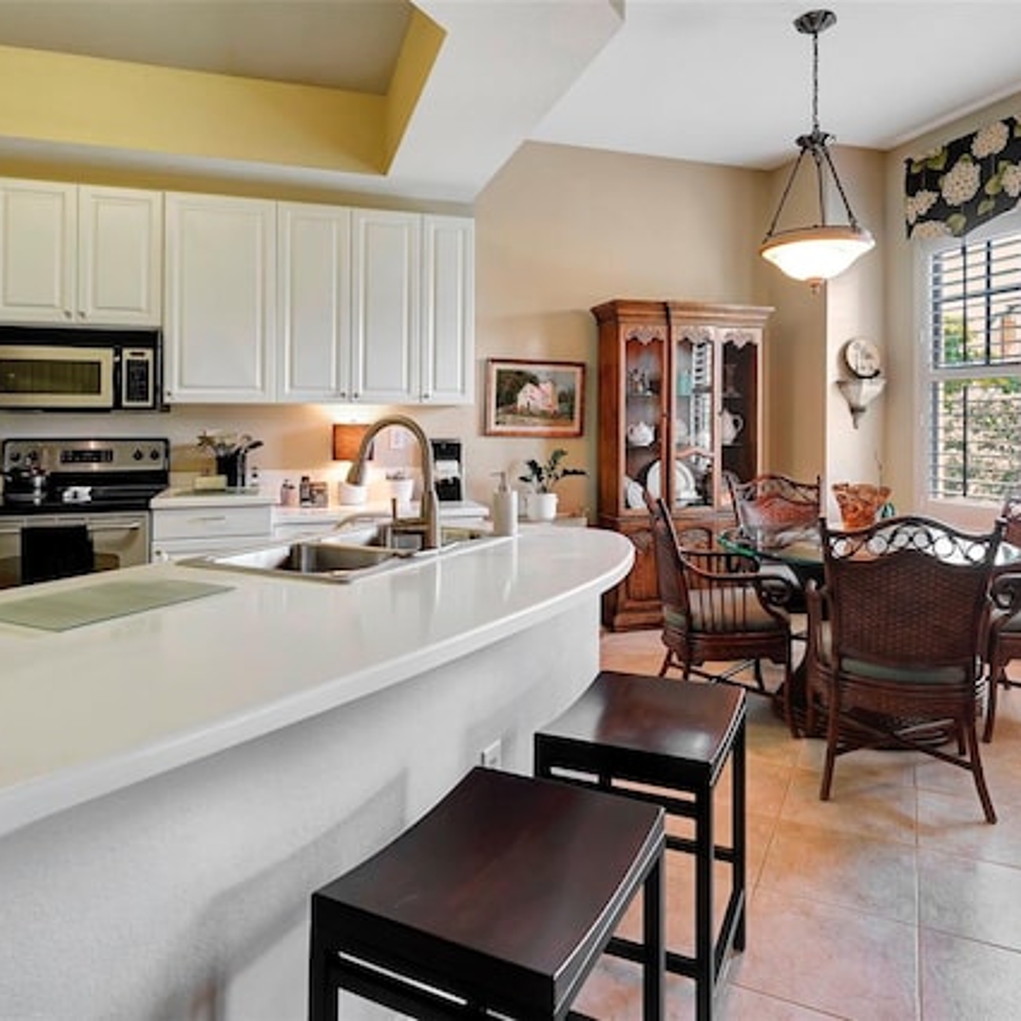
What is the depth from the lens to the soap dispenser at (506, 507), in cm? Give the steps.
Opposite edges: (505, 471), (505, 536)
Real size across the view ~ 20.3 cm
Apparent size = 536 - 471 = 65 px
Focal length ~ 780 px
Depth = focal length * real size / apparent size = 780 * 20.3 / 65 = 243.6 cm
